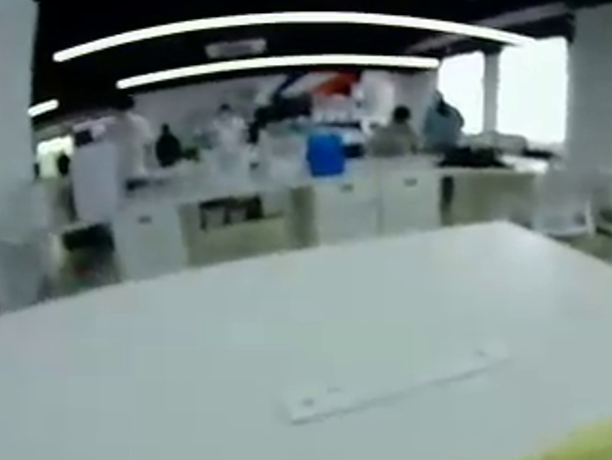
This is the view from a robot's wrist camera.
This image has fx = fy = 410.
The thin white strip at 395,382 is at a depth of 1.4 ft.
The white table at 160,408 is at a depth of 1.5 ft.
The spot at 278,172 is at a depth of 7.7 ft.
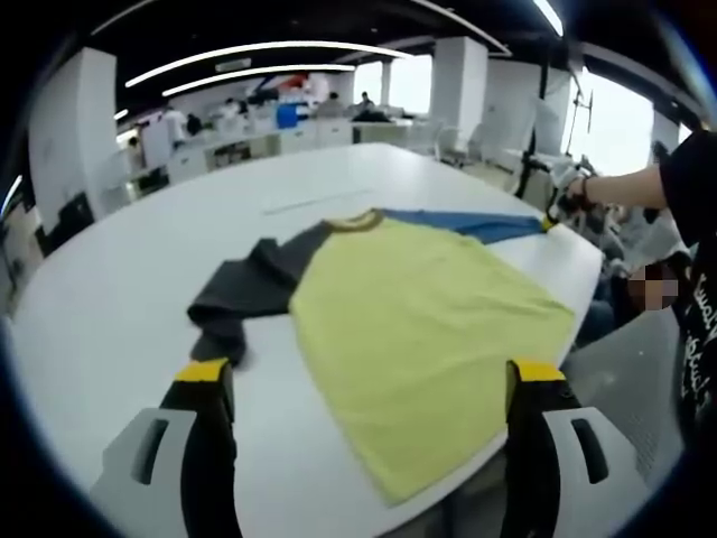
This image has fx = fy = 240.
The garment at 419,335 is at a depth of 0.9 ft.
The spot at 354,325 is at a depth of 0.9 ft.
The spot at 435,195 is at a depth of 2.0 ft.
